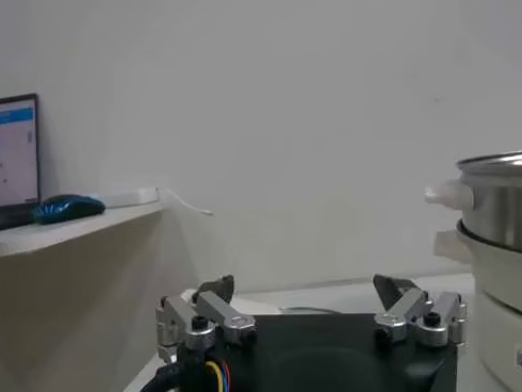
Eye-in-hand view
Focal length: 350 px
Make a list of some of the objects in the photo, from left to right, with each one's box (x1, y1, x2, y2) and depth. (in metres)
blue computer mouse: [32, 194, 105, 225]; 0.502 m
white power strip: [92, 187, 160, 209]; 0.658 m

